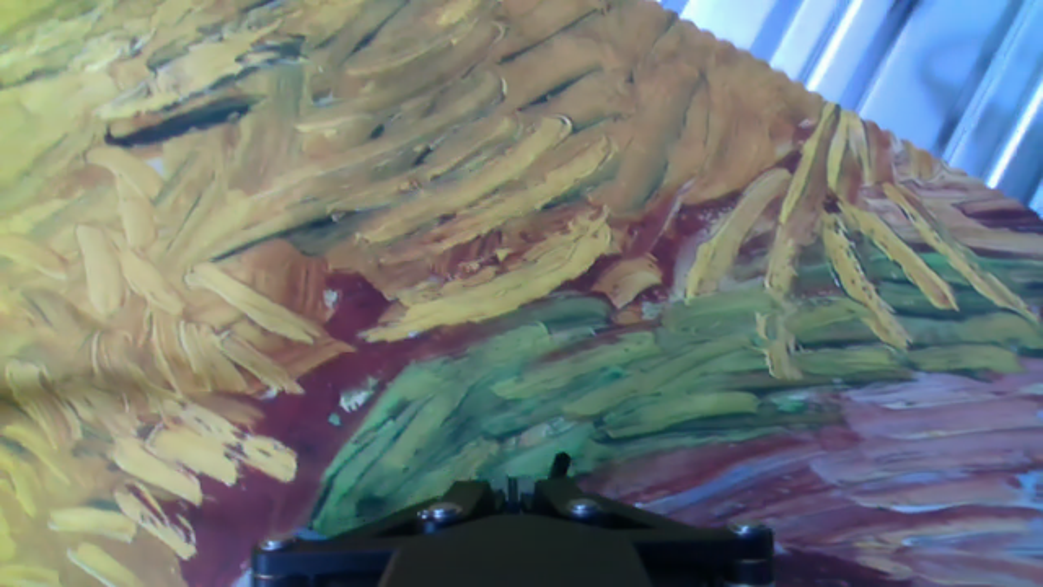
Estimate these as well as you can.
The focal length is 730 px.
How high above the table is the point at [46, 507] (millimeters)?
Approximately 0 millimetres
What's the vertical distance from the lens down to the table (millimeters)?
Approximately 289 millimetres
